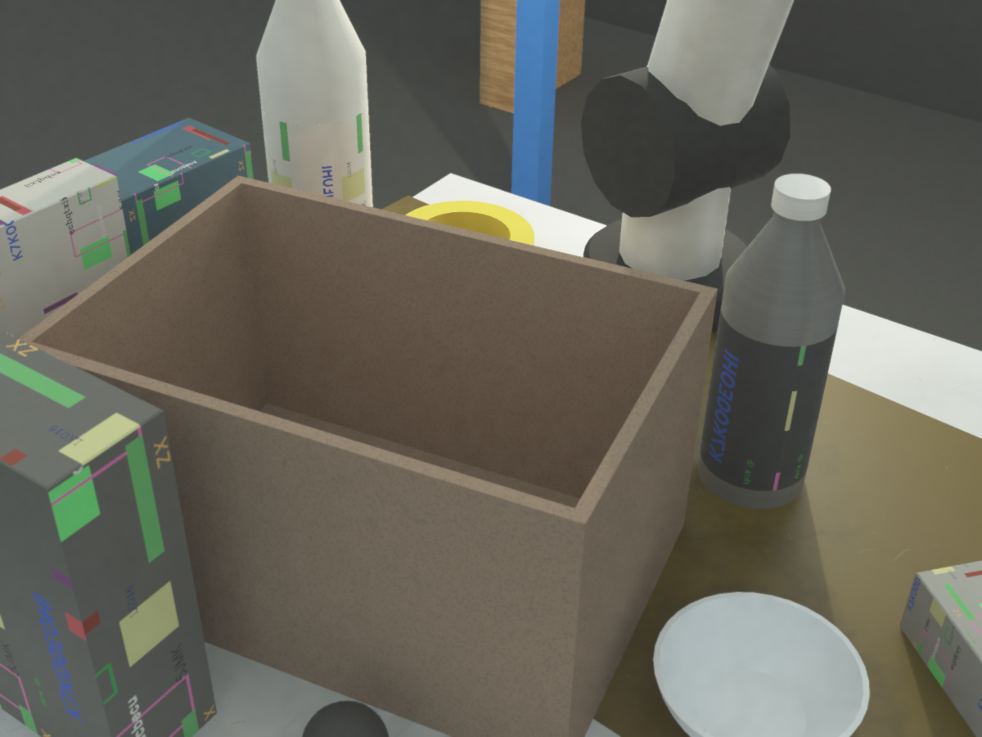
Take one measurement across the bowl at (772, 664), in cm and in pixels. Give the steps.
Physical span ~ 10.5 cm
Endpoints: (654, 664), (863, 664)
Span in pixels = 863 - 654 = 209 px
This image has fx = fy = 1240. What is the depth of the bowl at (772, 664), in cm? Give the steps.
Depth = focal length * physical span / span in pixels = 1240 * 10.5 / 209 = 62.3 cm
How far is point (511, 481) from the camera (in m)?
0.782
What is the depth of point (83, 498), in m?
0.498
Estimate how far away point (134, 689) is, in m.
0.571
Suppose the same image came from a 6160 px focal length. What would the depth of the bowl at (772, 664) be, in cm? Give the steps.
Depth = focal length * physical span / span in pixels = 6160 * 10.5 / 209 = 309.5 cm
